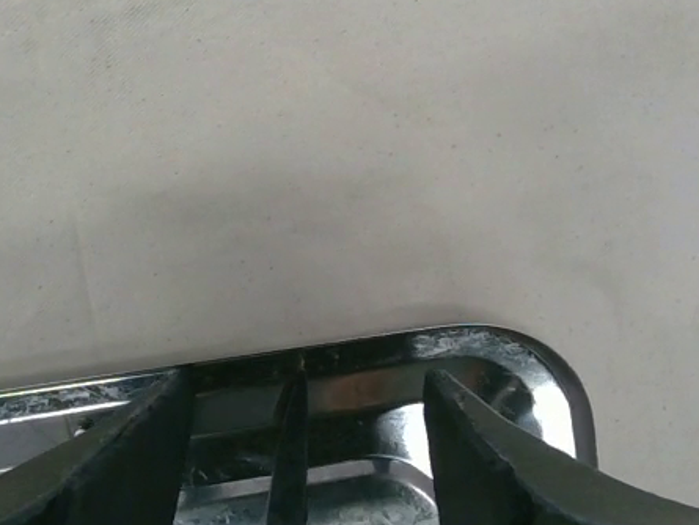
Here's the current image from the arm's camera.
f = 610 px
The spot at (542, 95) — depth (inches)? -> 6.6
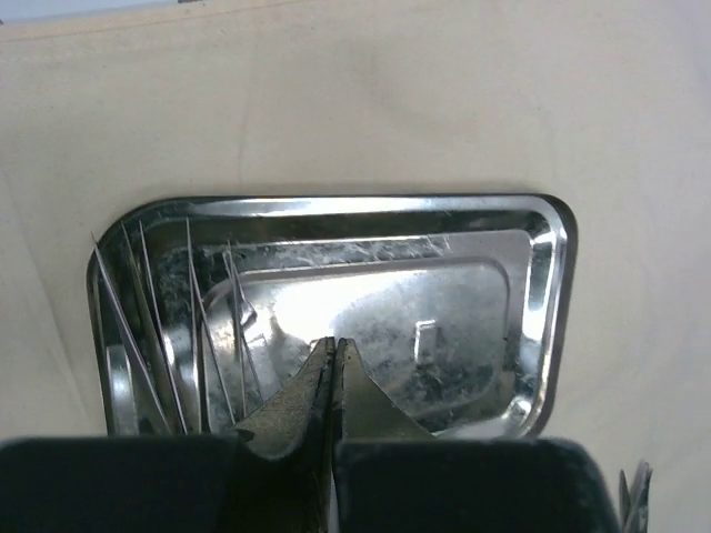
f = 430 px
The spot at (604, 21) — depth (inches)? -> 9.4
